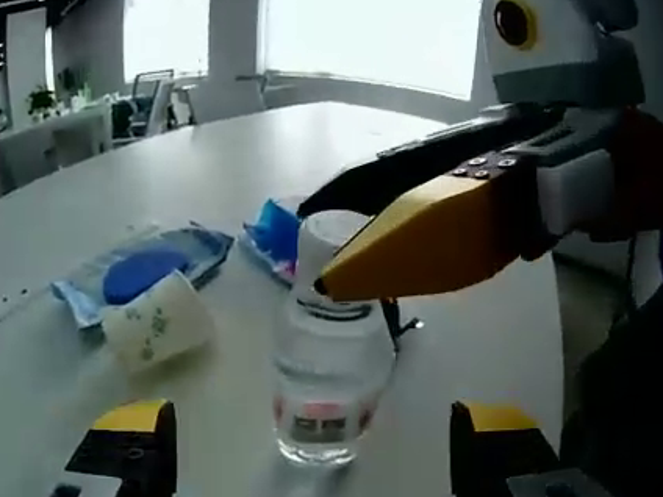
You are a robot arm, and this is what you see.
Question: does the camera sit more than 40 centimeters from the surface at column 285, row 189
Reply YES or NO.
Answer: YES.

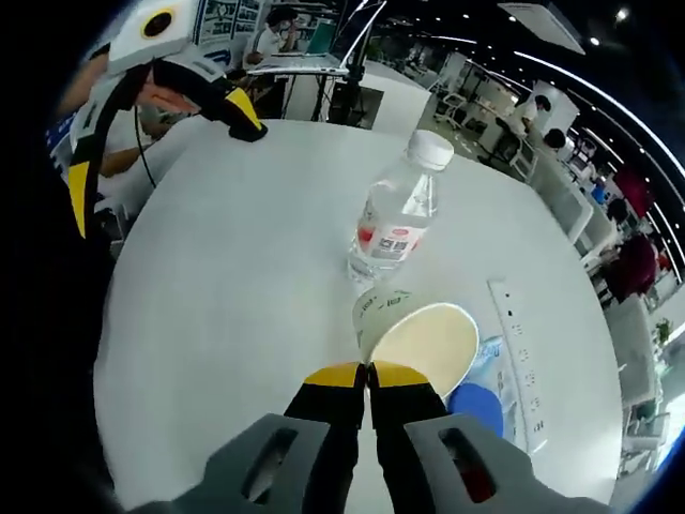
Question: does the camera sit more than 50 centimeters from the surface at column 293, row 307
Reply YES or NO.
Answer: NO.

